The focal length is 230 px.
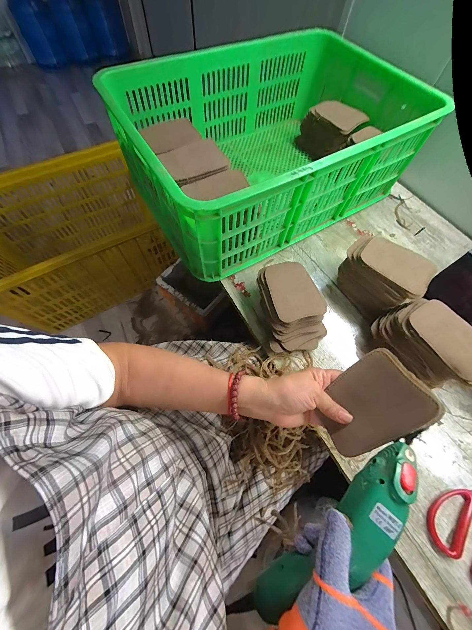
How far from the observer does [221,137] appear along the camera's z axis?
0.70m

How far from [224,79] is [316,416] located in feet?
2.59

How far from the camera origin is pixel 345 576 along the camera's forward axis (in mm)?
183

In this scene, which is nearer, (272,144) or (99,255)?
(272,144)

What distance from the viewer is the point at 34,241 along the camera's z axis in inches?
44.10

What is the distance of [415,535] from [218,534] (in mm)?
281

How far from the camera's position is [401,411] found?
0.25 metres

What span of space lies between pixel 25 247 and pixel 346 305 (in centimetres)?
141.4

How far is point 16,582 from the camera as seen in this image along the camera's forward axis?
129 mm

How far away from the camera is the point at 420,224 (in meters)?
0.61

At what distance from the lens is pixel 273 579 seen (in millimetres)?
234

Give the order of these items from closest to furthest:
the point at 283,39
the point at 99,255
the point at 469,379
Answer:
the point at 469,379, the point at 283,39, the point at 99,255

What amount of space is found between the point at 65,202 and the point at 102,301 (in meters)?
0.52

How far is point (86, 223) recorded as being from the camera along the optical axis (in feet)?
3.96

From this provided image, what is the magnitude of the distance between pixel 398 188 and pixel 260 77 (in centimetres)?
48.5

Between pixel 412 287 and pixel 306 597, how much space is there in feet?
1.38

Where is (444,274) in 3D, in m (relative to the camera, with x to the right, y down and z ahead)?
(0.402, -0.077, 0.450)

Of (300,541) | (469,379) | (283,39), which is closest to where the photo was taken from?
(300,541)

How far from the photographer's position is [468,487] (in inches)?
14.02

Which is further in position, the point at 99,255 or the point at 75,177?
the point at 75,177

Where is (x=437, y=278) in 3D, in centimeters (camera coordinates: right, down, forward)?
(39.9, -7.2, 46.2)

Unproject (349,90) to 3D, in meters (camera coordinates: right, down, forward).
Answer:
(0.329, -0.654, 0.680)
